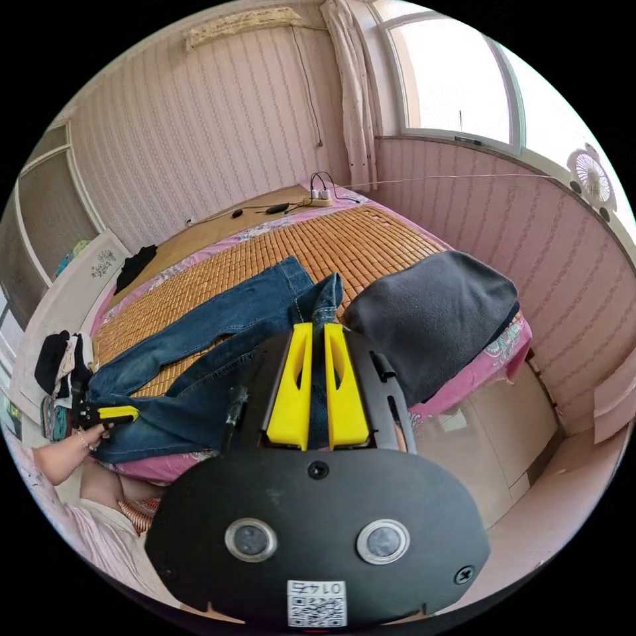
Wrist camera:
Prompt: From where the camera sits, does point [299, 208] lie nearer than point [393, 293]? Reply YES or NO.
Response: NO

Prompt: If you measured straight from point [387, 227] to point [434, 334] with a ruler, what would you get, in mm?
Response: 593 mm

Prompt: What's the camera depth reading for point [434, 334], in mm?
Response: 277 mm

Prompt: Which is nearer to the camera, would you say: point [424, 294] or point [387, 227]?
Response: point [424, 294]

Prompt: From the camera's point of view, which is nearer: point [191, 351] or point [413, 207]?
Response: point [191, 351]

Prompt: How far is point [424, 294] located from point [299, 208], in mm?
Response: 1006 mm

